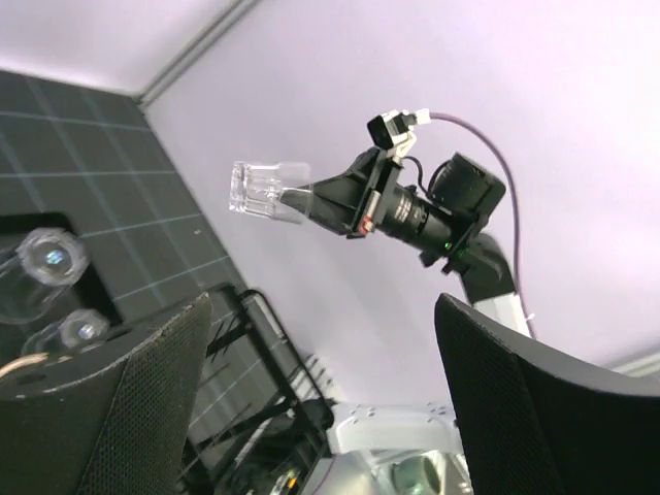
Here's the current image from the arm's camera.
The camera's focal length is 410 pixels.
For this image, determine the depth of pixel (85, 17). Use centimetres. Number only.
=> 65.7
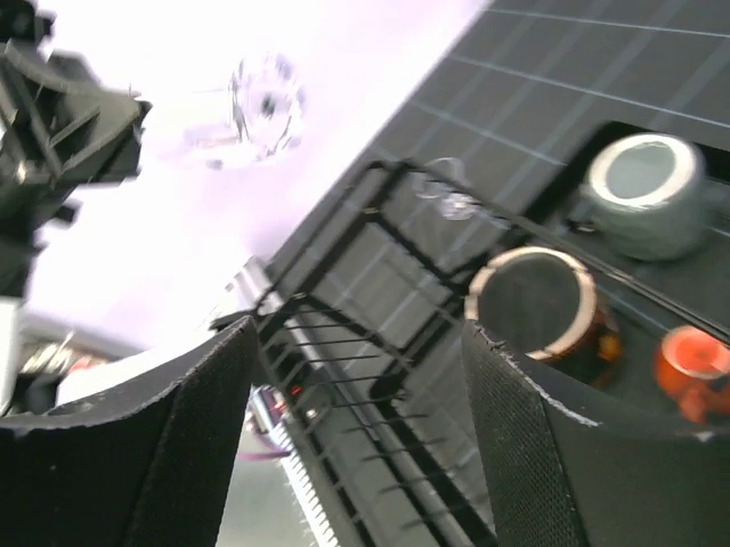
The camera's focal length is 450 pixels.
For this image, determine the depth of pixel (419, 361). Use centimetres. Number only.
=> 56.6
